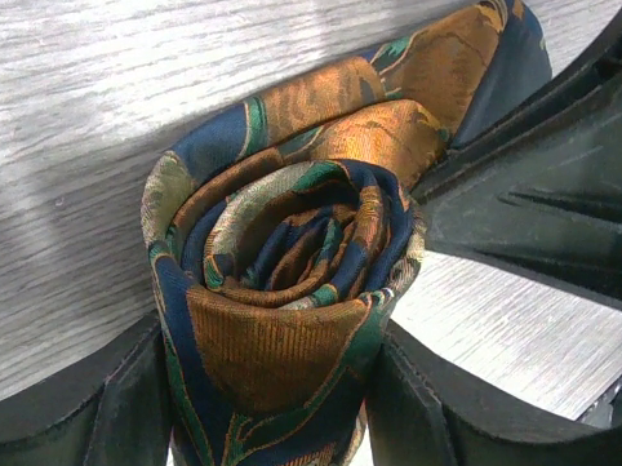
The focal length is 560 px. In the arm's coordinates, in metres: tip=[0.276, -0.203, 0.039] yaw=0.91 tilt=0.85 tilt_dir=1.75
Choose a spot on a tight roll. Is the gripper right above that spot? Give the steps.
Tight roll: pixel (285, 262)
Spot straight below the gripper: (215, 291)
Offset right in the picture ≈ -0.009 m, after correcting for the viewing angle (in raw pixels, the point is right of the landing spot)
Offset up in the picture ≈ 0.021 m
Picture right, in the arm's axes = (cos(yaw), sin(yaw)) = (cos(0.91), sin(0.91)) = (0.614, 0.790)
Picture up, in the arm's axes = (-sin(yaw), cos(yaw)) = (-0.790, 0.614)
Move = offset right × picture right + offset up × picture up = -0.009 × (0.614, 0.790) + 0.021 × (-0.790, 0.614) = (-0.022, 0.006) m
New position = tip + move = (0.276, -0.203) + (-0.022, 0.006) = (0.254, -0.197) m
Distance to move = √((-0.022)² + 0.006²) = 0.023 m
Lined up (within 0.02 m)? 0.023 ≥ 0.02, so no
